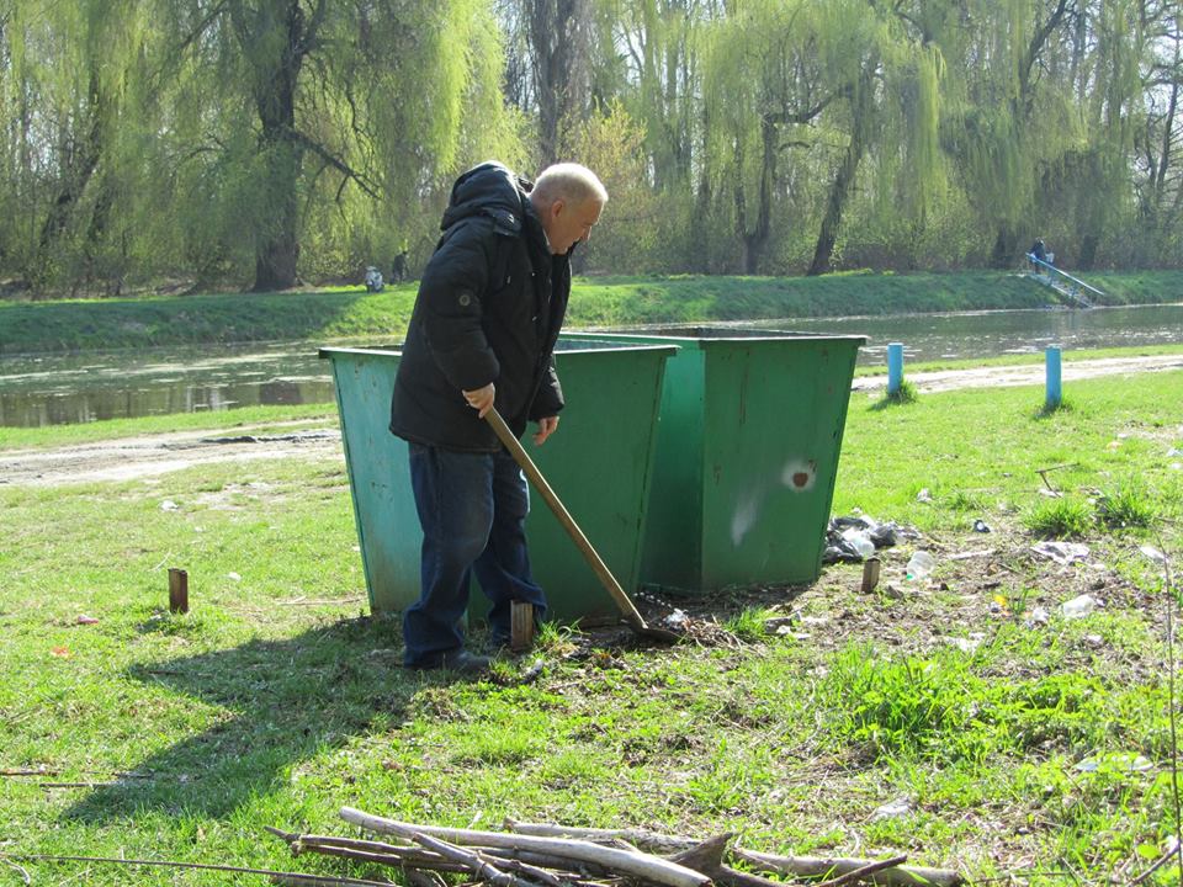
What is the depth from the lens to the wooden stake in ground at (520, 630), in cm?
507.8
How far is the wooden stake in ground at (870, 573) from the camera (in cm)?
602.3
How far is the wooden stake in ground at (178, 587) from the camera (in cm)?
589.1
